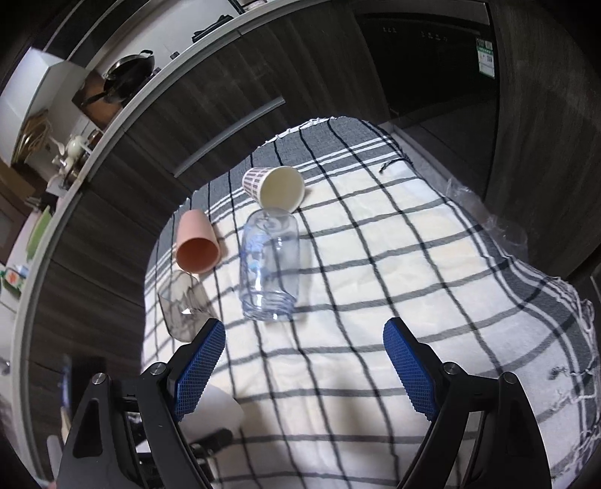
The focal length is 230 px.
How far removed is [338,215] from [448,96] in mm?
529

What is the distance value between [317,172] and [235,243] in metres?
0.177

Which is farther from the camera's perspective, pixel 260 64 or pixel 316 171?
pixel 260 64

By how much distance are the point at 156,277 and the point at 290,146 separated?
0.407 m

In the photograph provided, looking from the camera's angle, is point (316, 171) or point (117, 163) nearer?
point (316, 171)

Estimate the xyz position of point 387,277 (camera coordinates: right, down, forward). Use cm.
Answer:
(8.8, 2.0, 23.5)

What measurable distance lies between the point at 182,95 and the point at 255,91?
0.285m

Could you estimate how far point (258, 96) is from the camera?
0.729 m

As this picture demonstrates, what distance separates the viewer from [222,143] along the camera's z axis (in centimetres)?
85.2

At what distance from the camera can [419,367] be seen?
7.2cm

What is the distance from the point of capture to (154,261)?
0.481 metres

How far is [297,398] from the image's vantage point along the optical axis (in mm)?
212

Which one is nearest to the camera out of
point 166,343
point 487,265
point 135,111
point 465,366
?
point 465,366

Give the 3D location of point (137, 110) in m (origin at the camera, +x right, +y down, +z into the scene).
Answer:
(-0.652, -0.581, 0.583)

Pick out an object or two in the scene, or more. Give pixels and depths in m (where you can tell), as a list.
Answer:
- pink cup (197, 244): 0.362 m
- striped paper cup (273, 187): 0.303 m
- clear blue bottle (268, 263)
- white cup (221, 410): 0.177 m
- square clear glass (182, 304)
- cloth (394, 263): 0.237 m

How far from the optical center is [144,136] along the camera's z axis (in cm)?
68.9

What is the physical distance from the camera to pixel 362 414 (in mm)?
179

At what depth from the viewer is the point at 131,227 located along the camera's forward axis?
3.181 ft
